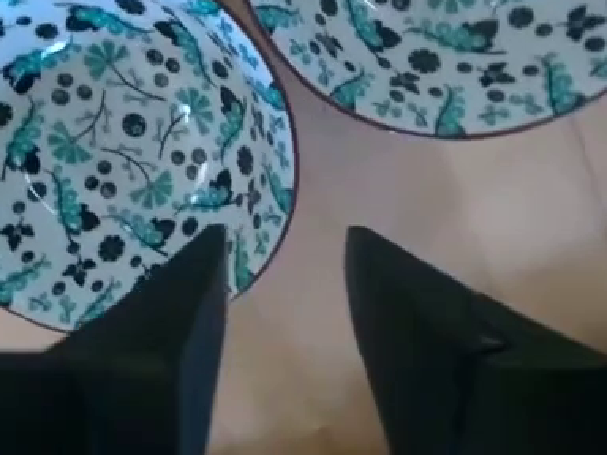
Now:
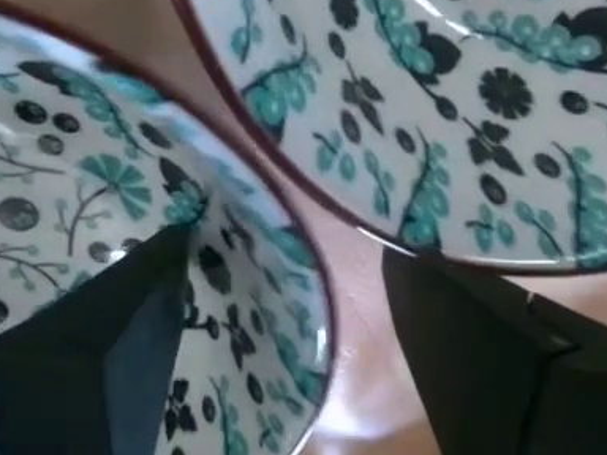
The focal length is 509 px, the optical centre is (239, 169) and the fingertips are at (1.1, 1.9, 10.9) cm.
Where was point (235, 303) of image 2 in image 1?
[253, 177]
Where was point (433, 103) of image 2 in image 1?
[376, 59]
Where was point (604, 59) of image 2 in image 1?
[487, 46]
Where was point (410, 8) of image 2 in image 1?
[371, 13]
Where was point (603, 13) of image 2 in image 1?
[489, 22]
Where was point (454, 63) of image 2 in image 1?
[395, 43]
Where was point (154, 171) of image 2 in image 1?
[217, 98]
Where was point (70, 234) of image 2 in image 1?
[162, 143]
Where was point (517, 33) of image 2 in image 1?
[438, 32]
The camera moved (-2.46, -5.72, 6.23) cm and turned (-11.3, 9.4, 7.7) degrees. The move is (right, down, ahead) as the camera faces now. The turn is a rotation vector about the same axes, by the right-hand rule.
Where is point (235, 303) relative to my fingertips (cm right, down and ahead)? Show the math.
Same point in image 1: (253, 177)
Lens distortion: small
Without the rotation = (253, 177) rotated by (11.3, -9.4, -7.7) degrees = (163, 79)
Disparity in y = 79 − 303 = -224 px
Pixels from centre = 79 − 169 = -90 px
Depth = (focal length × move down − pixels from centre × move ahead) ÷ disparity = (509 × (-5.72) − (-90) × 6.23) ÷ (-224) = (-2911.48 − (-560.7)) ÷ (-224) = -2350.78 ÷ (-224) = 10.5 cm
Right of the camera = (x − centre x) × depth ÷ focal length = (235 − 239) × 10.5 ÷ 509 = -0.1 cm
Down from the camera = (y − centre y) × depth ÷ focal length = (303 − 169) × 10.5 ÷ 509 = 2.8 cm
From the fingertips = (right, down, depth) − fingertips = (-0.1, 2.8, 10.5) − (1.1, 1.9, 10.9) = (-1.2, 0.9, -0.4) cm
Would closing now pinch that exact spot? yes
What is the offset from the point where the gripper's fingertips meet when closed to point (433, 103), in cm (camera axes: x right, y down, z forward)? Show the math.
Same point in image 1: (376, 59)
Lens distortion: small
Without the rotation = (376, 59) rotated by (11.3, -9.4, -7.7) degrees = (272, -60)
Disparity in y = -60 − 103 = -163 px
Pixels from centre = -60 − 169 = -229 px
Depth = (focal length × move down − pixels from centre × move ahead) ÷ disparity = (509 × (-5.72) − (-229) × 6.23) ÷ (-163) = (-2911.48 − (-1426.67)) ÷ (-163) = -1484.81 ÷ (-163) = 9.1 cm
Right of the camera = (x − centre x) × depth ÷ focal length = (433 − 239) × 9.1 ÷ 509 = 3.5 cm
Down from the camera = (y − centre y) × depth ÷ focal length = (103 − 169) × 9.1 ÷ 509 = -1.2 cm
From the fingertips = (right, down, depth) − fingertips = (3.5, -1.2, 9.1) − (1.1, 1.9, 10.9) = (2.4, -3.1, -1.8) cm
Would closing now pinch that exact spot? no
